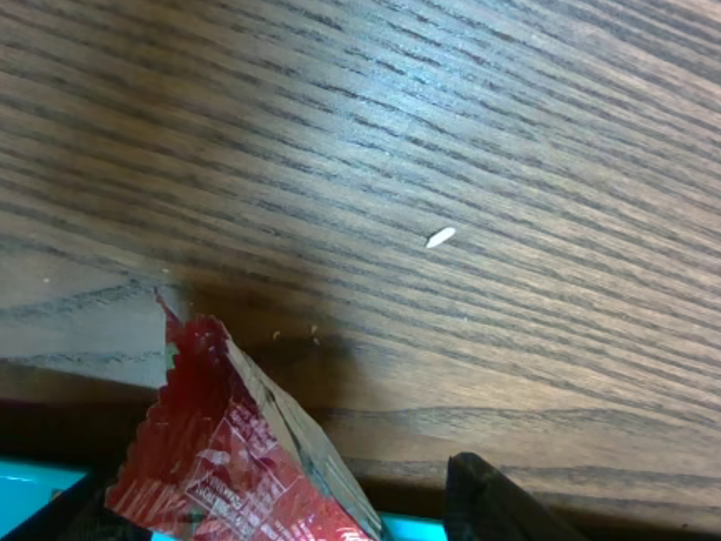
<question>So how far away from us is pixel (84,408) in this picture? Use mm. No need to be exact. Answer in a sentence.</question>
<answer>I'd say 125 millimeters.</answer>
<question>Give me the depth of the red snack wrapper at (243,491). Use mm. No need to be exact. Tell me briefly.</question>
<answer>87 millimeters, roughly.</answer>
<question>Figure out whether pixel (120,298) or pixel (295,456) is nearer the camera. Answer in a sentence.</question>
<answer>Pixel (295,456) is closest.</answer>
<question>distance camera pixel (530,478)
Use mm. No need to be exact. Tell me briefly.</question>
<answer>Roughly 159 millimeters from the viewpoint.</answer>
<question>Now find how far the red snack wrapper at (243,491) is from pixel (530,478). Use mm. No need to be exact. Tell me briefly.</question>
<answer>About 101 millimeters, straight-line.</answer>
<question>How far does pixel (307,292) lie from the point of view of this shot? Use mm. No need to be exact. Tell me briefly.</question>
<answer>About 128 millimeters from the camera.</answer>
